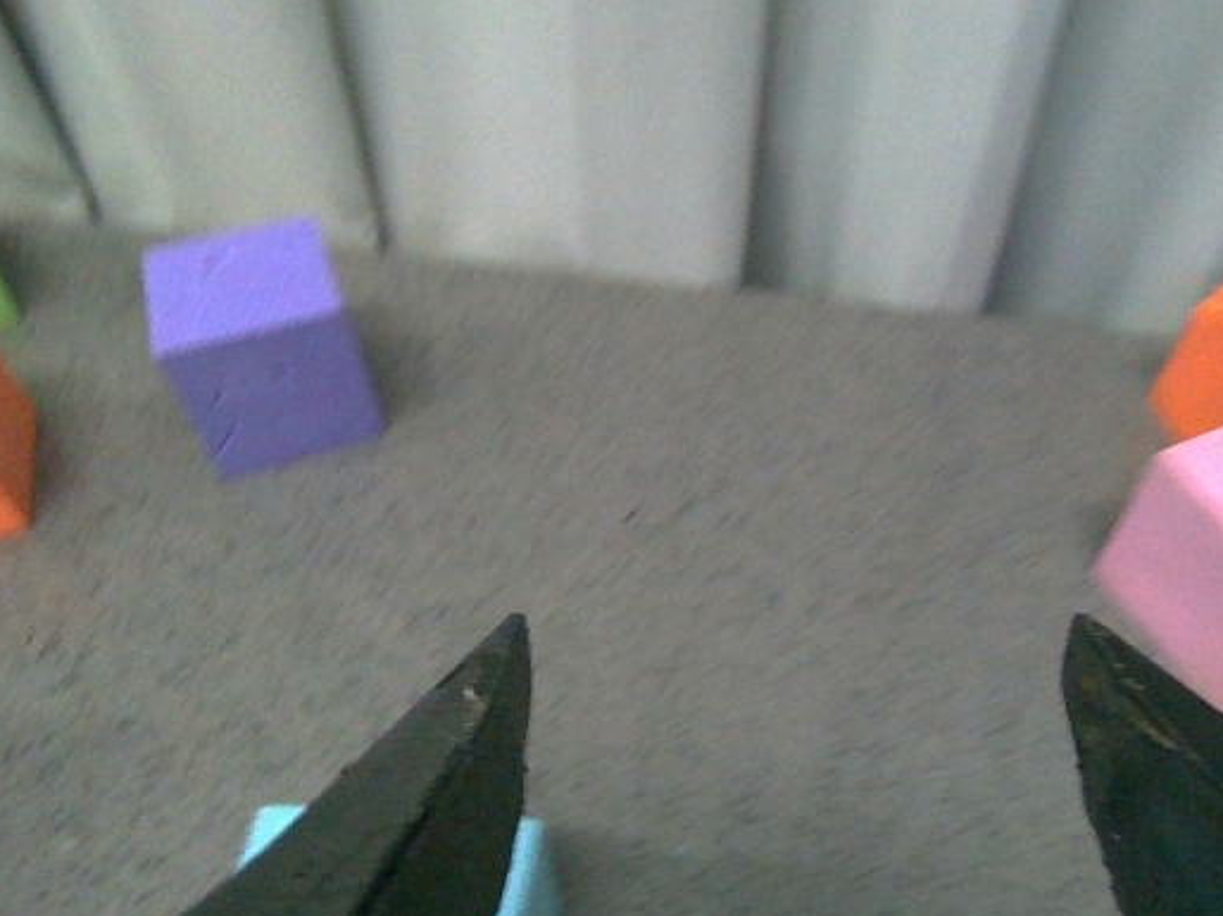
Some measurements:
Q: Looking at the picture, what's the actual width of the block seen at 251,327 in inches? Number only.
A: 2.3
Q: how big is the block seen at 251,327 lengthwise
Report lengths in inches. Number only.
A: 3.3
